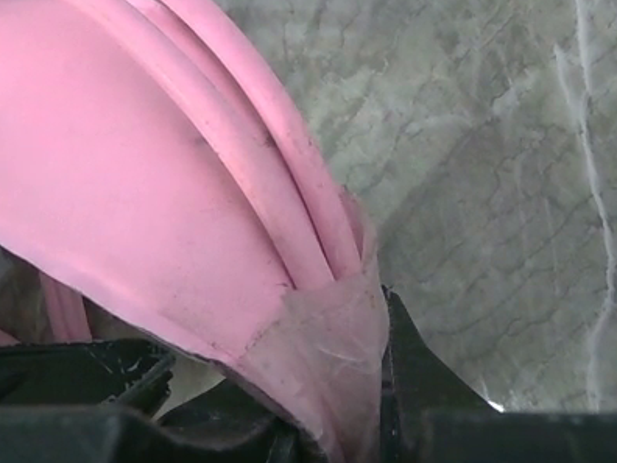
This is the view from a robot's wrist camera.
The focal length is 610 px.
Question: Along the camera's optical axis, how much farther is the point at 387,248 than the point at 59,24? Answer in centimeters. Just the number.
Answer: 6.2

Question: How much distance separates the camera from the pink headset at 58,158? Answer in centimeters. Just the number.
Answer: 8.9

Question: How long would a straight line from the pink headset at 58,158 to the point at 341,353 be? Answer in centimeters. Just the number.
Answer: 4.8

